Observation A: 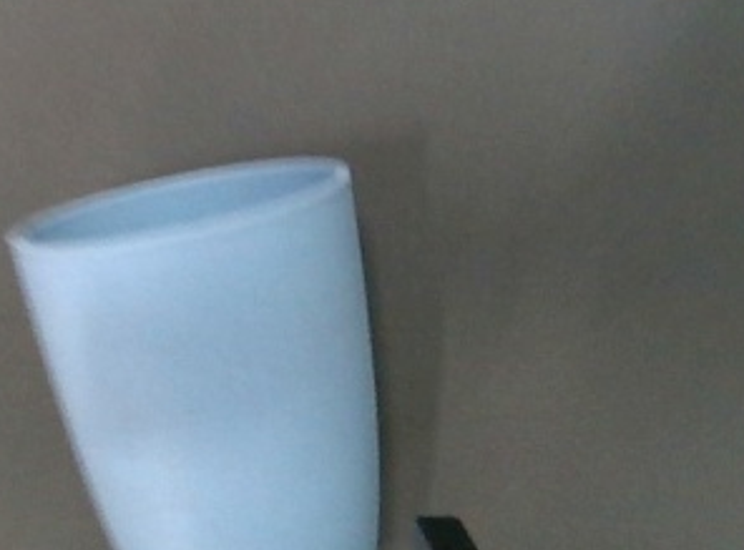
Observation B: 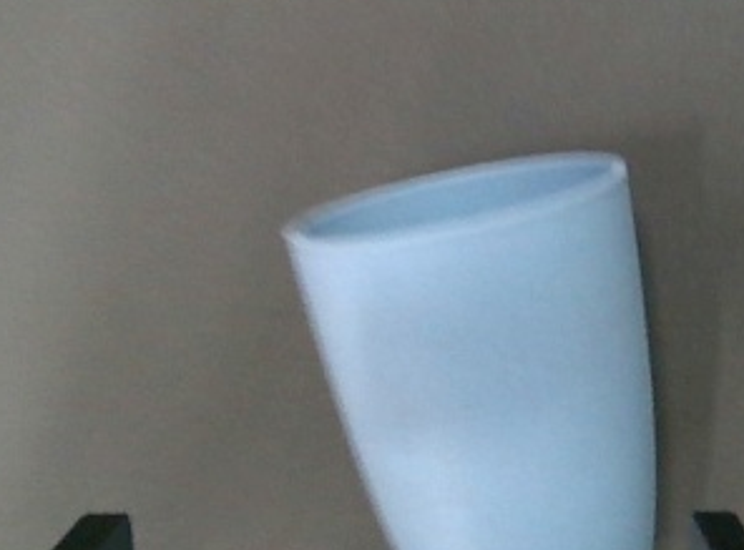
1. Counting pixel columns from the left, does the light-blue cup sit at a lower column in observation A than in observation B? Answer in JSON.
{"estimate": "yes"}
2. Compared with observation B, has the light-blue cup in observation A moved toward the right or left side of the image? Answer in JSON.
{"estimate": "left"}
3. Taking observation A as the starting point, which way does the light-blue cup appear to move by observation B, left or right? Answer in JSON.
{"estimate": "right"}
